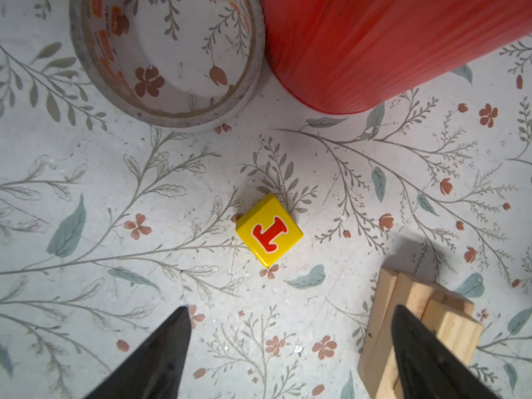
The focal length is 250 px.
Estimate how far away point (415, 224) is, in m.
0.182
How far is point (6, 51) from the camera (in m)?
0.130
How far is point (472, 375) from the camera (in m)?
0.065
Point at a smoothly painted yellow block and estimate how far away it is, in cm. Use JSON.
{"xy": [266, 227], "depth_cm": 14.2}
